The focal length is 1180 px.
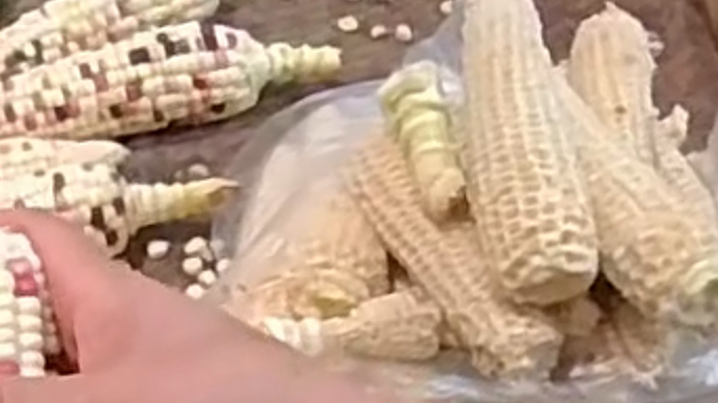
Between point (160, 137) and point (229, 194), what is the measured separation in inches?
3.30

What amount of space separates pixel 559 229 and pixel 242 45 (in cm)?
28.7

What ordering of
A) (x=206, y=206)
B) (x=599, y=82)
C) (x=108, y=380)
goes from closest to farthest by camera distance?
(x=108, y=380) → (x=599, y=82) → (x=206, y=206)

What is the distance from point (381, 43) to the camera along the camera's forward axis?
0.696m

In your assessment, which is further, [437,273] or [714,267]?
[437,273]

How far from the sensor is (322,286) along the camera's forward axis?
425 mm

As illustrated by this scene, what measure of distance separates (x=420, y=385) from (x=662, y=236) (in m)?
0.094

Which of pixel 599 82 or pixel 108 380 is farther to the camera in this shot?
pixel 599 82

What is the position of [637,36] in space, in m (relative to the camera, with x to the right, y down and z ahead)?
(0.117, -0.069, 0.501)

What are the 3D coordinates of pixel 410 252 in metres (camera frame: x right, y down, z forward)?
(0.019, 0.019, 0.428)

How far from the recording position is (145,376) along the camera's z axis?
0.959 feet

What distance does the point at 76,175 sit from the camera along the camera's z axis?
0.543 metres

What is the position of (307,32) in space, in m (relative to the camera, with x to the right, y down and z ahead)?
(-0.031, -0.101, 0.706)

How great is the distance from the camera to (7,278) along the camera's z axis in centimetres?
31.8

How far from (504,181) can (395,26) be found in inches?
12.83

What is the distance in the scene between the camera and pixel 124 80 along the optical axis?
23.61 inches

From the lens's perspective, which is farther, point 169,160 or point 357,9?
point 357,9

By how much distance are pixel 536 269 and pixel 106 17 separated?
13.66 inches

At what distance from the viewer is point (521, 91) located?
0.421 m

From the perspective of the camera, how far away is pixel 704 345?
0.433 m

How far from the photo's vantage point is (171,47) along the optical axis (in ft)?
2.001

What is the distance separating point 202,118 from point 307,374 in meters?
0.342

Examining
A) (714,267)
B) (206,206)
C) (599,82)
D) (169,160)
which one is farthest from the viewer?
(169,160)
